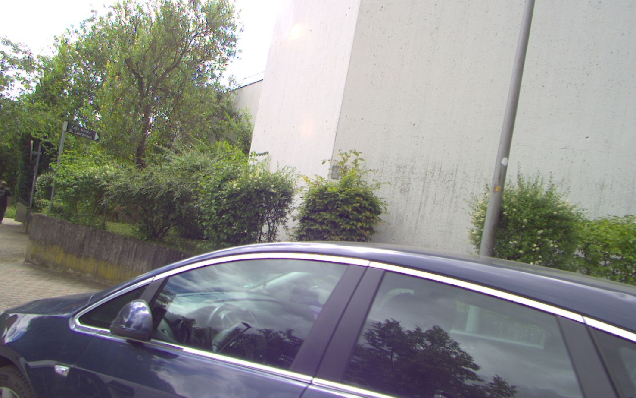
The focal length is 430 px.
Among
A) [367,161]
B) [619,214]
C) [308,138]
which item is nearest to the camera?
[619,214]

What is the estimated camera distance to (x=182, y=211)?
22.4 feet

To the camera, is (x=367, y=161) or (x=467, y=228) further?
(x=367, y=161)

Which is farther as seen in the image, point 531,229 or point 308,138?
point 308,138

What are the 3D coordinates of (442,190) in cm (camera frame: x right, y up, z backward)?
(185, 11, -650)

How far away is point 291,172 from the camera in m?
7.97

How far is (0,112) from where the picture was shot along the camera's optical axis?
9363 millimetres

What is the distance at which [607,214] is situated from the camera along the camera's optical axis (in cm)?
573

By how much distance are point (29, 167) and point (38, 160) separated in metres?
0.46

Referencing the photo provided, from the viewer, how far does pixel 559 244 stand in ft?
15.6

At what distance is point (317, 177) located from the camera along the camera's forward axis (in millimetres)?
6985

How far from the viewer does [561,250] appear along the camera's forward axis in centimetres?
458

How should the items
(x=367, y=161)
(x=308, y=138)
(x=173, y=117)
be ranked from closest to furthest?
1. (x=367, y=161)
2. (x=308, y=138)
3. (x=173, y=117)

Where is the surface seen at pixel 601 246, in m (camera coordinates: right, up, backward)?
(3.29, -0.54, -5.13)

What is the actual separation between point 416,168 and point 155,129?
960 centimetres

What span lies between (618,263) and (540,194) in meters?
1.06

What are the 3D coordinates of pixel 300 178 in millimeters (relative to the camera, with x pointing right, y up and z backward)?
(-322, 351, -7554)

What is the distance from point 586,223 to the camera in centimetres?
501

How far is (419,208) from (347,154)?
1373 millimetres

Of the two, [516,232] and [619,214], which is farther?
[619,214]

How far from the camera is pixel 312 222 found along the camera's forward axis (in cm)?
604

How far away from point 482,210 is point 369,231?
1.47 m

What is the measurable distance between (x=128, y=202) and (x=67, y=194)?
73.6 inches
